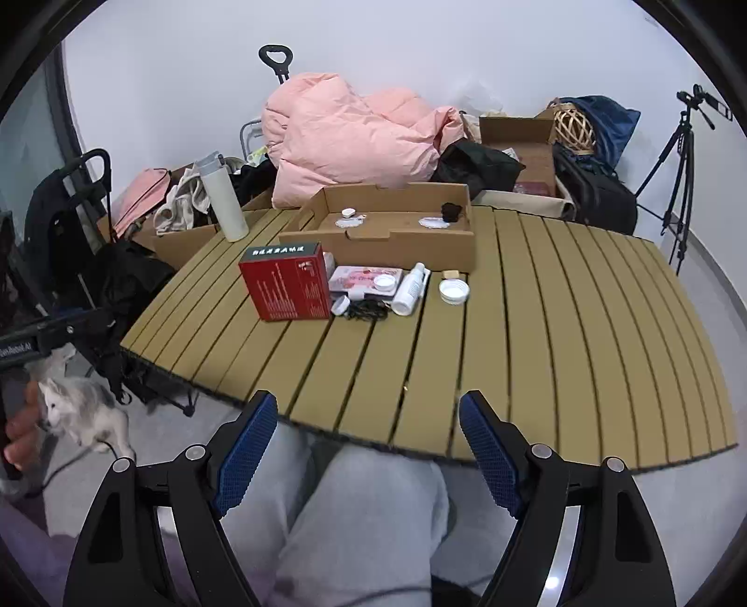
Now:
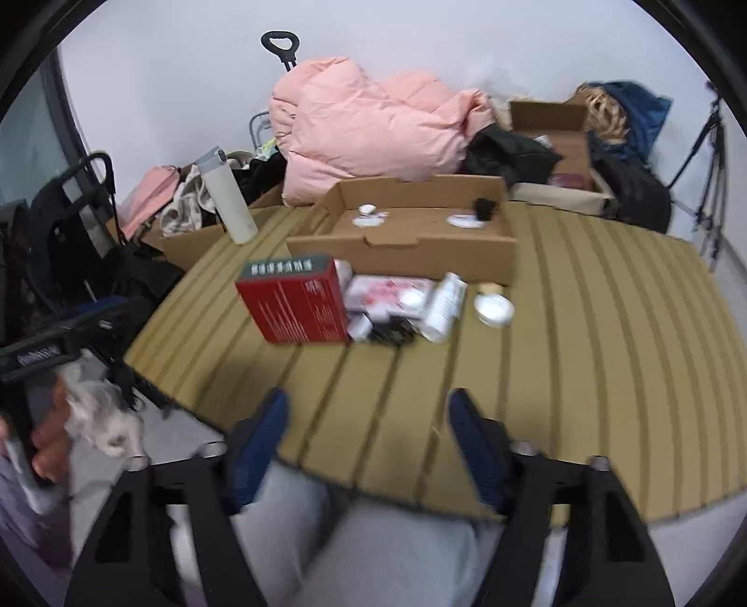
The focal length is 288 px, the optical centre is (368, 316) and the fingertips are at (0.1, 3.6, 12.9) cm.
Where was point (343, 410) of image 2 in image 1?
[327, 371]
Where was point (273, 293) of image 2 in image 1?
[271, 272]
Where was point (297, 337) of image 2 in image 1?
[288, 313]
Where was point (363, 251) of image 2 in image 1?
[344, 244]
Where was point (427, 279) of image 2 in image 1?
[399, 268]
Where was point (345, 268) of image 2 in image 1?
[329, 258]
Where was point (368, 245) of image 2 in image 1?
[348, 239]
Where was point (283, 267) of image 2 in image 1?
[280, 251]
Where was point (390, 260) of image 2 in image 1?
[367, 252]
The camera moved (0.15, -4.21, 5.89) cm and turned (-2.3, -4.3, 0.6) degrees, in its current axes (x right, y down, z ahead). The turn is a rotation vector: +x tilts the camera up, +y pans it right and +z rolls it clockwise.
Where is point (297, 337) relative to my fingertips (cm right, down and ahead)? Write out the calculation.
Match in image 1: (288, 313)
Lens distortion: small
Without the rotation = (288, 313) rotated by (2.3, 4.3, -0.6) degrees = (311, 302)
Parallax in y = 302 − 337 = -35 px
Pixels from centre = 302 − 316 = -14 px
Depth = (focal length × move down − pixels from centre × move ahead) ÷ parallax = (288 × (-4.21) − (-14) × 5.89) ÷ (-35) = (-1212.48 − (-82.46)) ÷ (-35) = -1130.02 ÷ (-35) = 32.3 cm
Right of the camera = (x − centre x) × depth ÷ focal length = (297 − 368) × 32.3 ÷ 288 = -8.0 cm
Down from the camera = (y − centre y) × depth ÷ focal length = (337 − 316) × 32.3 ÷ 288 = 2.4 cm
From the fingertips = (right, down, depth) − fingertips = (-8.0, 2.4, 32.3) − (0.1, 3.6, 12.9) = (-8.1, -1.2, 19.4) cm
Would the fingertips close on that exact spot? no
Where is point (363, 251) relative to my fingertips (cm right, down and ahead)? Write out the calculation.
Match in image 1: (344, 244)
Lens distortion: too large to triangulate
Estimated depth ≈ 36.4 cm
Right of the camera = (x − centre x) × depth ÷ focal length = (363 − 368) × 36.4 ÷ 288 = -0.6 cm
Down from the camera = (y − centre y) × depth ÷ focal length = (251 − 316) × 36.4 ÷ 288 = -8.2 cm
From the fingertips = (right, down, depth) − fingertips = (-0.6, -8.2, 36.4) − (0.1, 3.6, 12.9) = (-0.7, -11.8, 23.5) cm
Would the fingertips close on that exact spot? no
